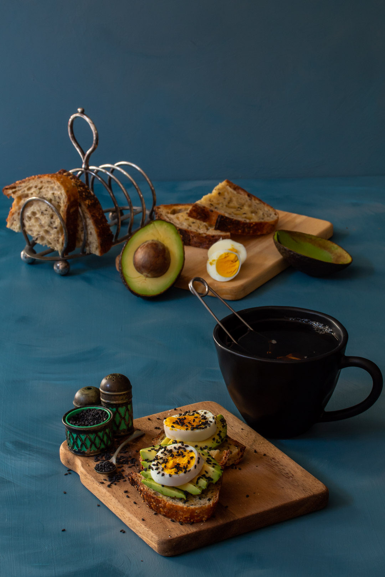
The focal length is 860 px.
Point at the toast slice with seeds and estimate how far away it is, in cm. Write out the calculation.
Location: (178, 506)
Endpoints: (130, 483), (215, 508)
Size in the image = √((215 − 130)² + (508 − 483)²) = 89 px
Physical size ≈ 6.8 cm
Depth = focal length × physical size ÷ size in the image = 860 × 6.8 ÷ 89 = 65.7 cm
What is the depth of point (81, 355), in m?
0.960
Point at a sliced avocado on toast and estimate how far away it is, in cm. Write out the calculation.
Location: (190, 487)
Endpoints: (140, 471), (219, 478)
Size in the image = √((219 − 140)² + (478 − 471)²) = 79 px
Physical size ≈ 6.1 cm
Depth = focal length × physical size ÷ size in the image = 860 × 6.1 ÷ 79 = 66.4 cm
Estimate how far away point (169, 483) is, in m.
0.668
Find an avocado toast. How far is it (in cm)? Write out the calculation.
Location: (180, 495)
Endpoints: (130, 473), (217, 500)
Size in the image = √((217 − 130)² + (500 − 473)²) = 91 px
Physical size ≈ 7.1 cm
Depth = focal length × physical size ÷ size in the image = 860 × 7.1 ÷ 91 = 67.1 cm
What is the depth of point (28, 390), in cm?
88.1
